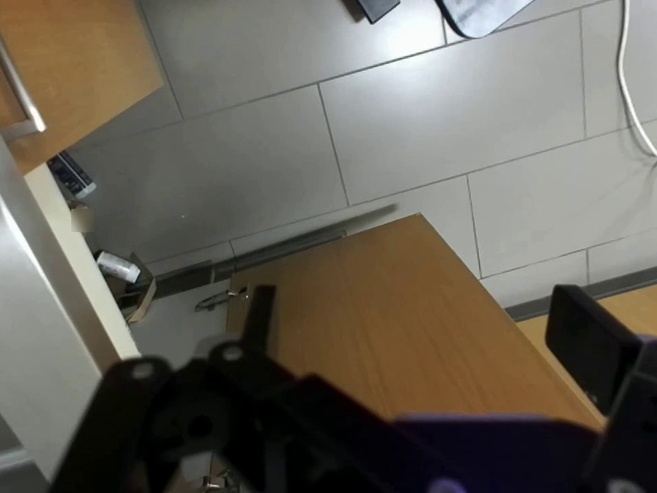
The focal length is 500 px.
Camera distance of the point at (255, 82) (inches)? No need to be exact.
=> 43 inches
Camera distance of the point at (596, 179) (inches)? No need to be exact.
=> 51 inches
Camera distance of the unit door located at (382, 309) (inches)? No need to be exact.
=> 33 inches
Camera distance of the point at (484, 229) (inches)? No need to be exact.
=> 52 inches
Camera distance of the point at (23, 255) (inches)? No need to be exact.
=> 12 inches
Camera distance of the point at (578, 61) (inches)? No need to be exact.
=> 46 inches
